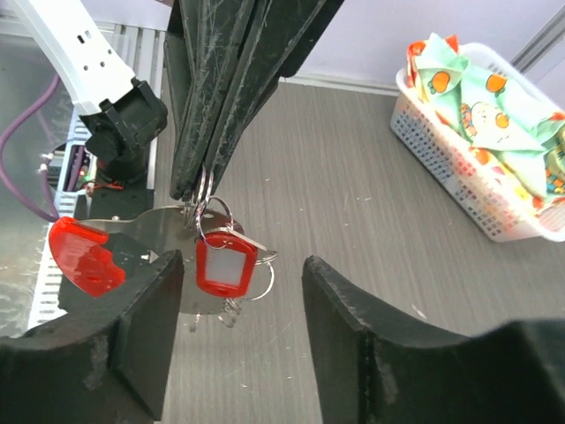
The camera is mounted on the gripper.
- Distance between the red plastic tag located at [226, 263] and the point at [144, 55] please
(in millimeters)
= 617
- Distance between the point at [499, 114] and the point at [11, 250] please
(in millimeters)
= 762
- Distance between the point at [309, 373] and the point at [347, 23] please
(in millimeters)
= 606
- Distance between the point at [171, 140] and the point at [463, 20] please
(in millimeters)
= 588
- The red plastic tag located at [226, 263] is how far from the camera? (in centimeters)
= 14.9
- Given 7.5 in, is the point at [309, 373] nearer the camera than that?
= No.
